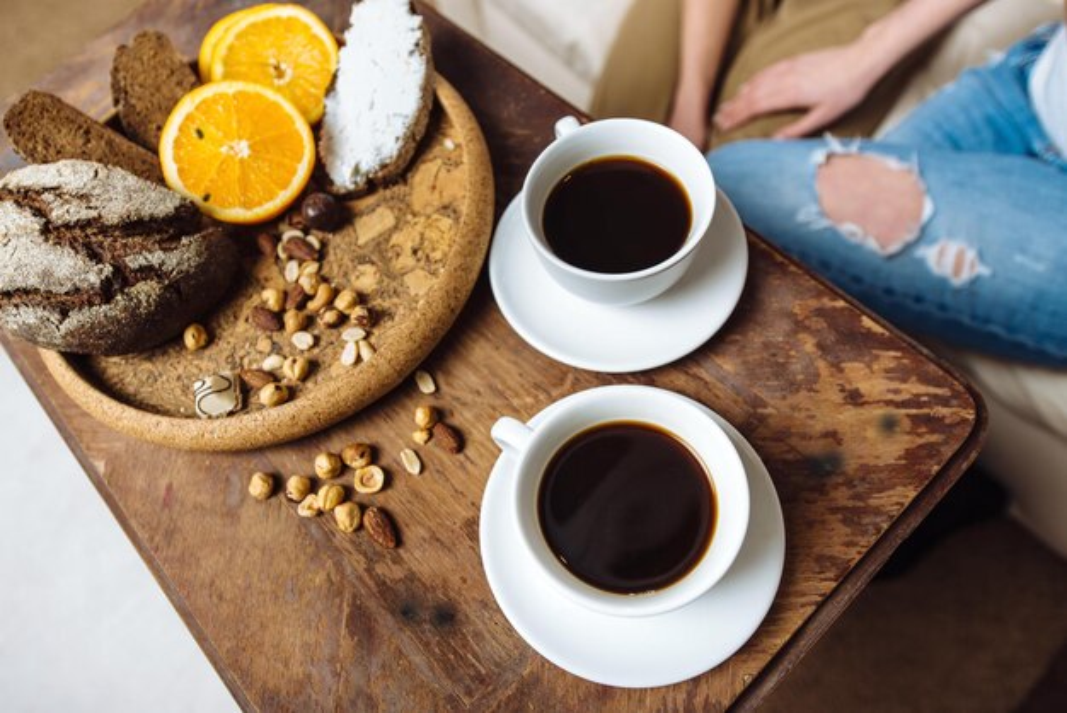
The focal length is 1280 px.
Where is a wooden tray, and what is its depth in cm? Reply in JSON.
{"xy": [365, 255], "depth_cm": 75.5}
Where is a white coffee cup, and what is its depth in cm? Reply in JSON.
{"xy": [650, 413], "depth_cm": 64.8}
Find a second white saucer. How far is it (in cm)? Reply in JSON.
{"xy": [619, 324], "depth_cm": 70.5}
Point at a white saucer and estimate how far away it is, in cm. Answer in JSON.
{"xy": [636, 635], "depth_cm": 63.5}
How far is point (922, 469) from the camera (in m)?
0.676
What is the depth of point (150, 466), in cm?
72.6
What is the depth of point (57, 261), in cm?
68.7
